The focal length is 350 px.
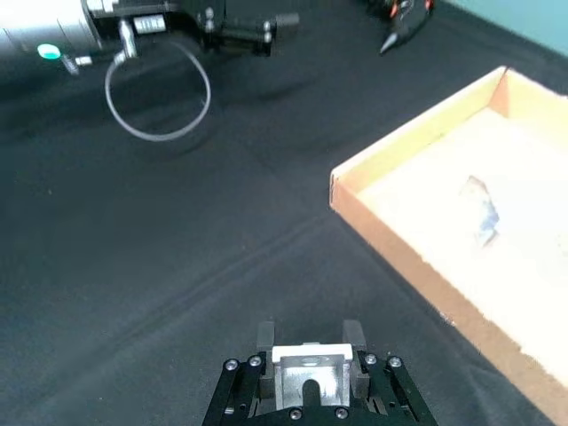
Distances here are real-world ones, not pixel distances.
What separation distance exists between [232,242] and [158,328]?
3.08 inches

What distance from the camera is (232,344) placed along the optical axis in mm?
223

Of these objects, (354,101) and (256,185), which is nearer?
(256,185)

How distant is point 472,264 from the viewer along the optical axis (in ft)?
0.804

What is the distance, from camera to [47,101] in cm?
36.7

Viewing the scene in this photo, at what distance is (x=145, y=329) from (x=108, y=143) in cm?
19.1

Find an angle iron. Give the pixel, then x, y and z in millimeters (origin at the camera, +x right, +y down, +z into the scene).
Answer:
(309, 376), at (11, 68, 145)

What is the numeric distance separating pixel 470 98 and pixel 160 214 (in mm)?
284

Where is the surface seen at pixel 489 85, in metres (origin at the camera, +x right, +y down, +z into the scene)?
(0.183, -0.114, 0.308)

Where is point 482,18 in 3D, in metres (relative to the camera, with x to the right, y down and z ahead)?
(0.244, -0.240, 0.424)

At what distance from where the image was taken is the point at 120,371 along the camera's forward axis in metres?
0.217

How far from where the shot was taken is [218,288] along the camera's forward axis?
0.245 meters

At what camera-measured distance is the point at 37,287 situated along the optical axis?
0.251 metres

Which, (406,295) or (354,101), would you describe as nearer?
(406,295)

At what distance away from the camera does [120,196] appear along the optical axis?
0.295 m

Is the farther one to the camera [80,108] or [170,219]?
[80,108]

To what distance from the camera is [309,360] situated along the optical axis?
0.143 meters

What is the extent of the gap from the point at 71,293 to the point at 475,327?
0.267 metres
